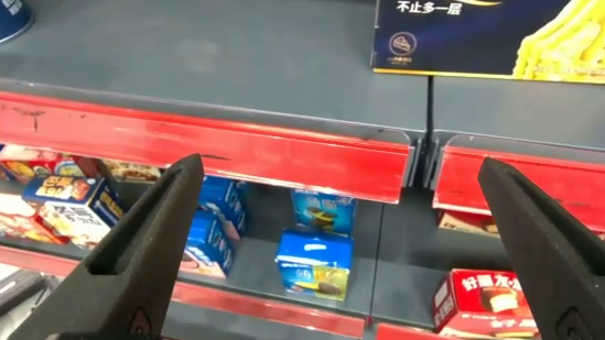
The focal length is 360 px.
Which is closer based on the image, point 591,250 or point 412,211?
point 591,250

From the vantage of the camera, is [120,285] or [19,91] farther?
[19,91]

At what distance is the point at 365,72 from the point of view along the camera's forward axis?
24.7 centimetres

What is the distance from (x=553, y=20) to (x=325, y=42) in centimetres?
14.5

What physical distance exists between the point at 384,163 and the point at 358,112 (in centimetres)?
3.5

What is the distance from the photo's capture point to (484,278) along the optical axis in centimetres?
45.3

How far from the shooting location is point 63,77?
264mm

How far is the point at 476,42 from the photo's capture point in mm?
215

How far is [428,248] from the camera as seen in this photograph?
0.597 metres

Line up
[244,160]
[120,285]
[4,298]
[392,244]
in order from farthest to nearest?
[4,298], [392,244], [244,160], [120,285]

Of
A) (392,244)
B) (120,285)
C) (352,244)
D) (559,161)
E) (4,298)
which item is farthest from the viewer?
(4,298)

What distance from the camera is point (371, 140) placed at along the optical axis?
0.216 meters

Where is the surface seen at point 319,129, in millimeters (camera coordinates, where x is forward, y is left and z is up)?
(223, -10, 25)

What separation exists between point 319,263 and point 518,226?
0.381m

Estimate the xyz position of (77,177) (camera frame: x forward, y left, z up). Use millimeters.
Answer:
(537, 328, -11)

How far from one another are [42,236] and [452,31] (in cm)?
71.5

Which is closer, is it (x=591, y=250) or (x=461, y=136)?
(x=591, y=250)

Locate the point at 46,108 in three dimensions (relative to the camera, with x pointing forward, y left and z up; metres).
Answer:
(0.255, 0.176, 0.043)

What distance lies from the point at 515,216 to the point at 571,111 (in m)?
0.157

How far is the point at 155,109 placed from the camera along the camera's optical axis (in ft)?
0.800

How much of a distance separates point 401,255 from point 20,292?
3.751ft

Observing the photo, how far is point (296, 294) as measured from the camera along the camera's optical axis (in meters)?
0.567

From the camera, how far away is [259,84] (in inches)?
9.68
